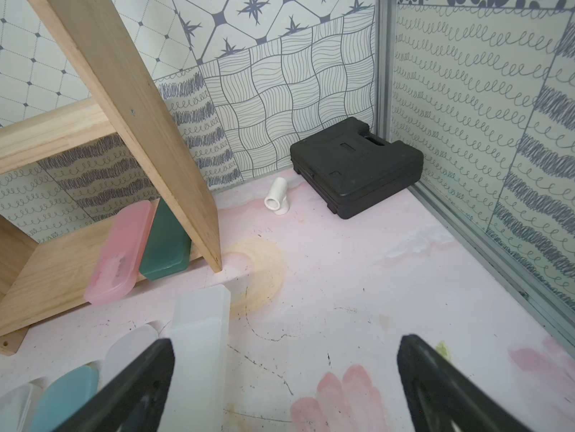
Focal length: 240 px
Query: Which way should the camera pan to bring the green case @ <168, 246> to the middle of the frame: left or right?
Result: Left
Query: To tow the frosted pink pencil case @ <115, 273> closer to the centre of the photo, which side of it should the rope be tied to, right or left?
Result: Right
